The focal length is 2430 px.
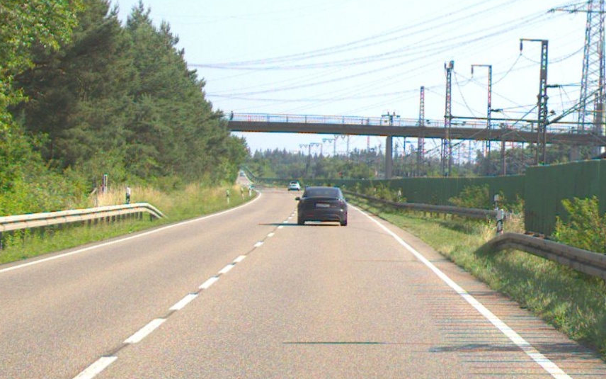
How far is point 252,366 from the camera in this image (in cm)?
2007

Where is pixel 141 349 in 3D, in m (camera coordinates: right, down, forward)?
(-1.45, 1.43, 21.86)

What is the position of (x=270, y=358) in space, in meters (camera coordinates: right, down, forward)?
(-0.28, 1.45, 20.94)

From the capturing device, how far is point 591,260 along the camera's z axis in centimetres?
3382

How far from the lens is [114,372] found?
62.9ft

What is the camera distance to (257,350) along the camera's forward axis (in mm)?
22108

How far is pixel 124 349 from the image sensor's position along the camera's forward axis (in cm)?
2181

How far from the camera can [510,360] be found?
20641 mm

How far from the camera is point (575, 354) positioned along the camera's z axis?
71.0 ft

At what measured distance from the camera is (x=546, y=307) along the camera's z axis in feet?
97.2

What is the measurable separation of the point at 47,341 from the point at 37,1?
4234 cm

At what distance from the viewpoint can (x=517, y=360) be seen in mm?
21040

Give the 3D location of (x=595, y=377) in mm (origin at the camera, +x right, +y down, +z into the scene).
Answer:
(2315, 1480, 19155)
